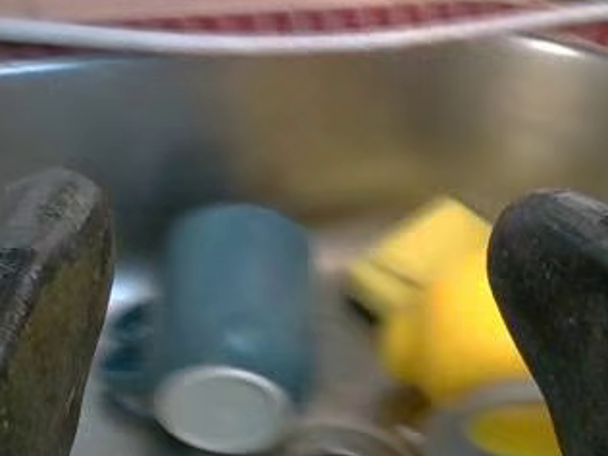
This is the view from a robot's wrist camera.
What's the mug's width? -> approx. 3.2 in
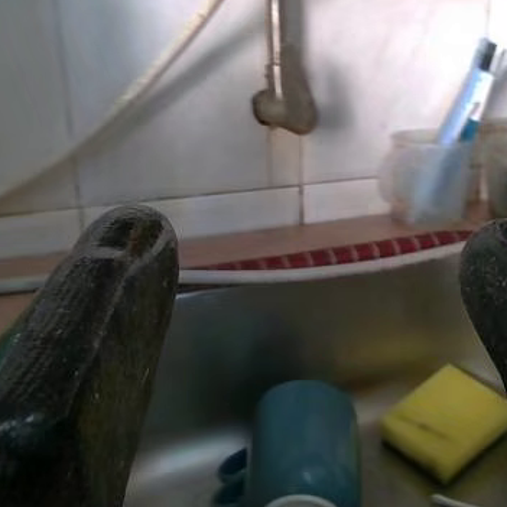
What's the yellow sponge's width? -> approx. 2.7 in
